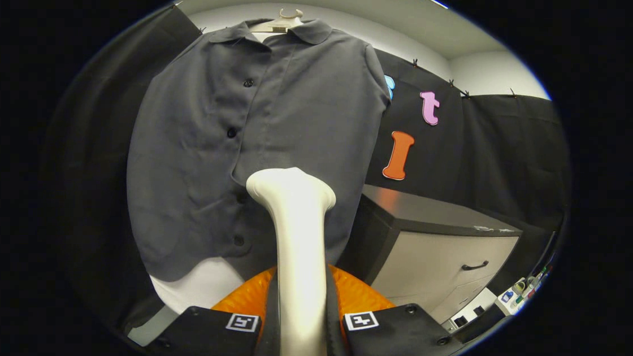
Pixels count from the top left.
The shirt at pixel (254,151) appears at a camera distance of 25 centimeters.
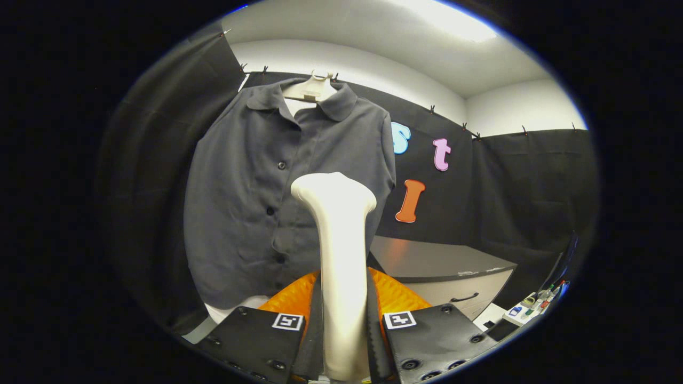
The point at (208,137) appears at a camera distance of 26 centimeters.
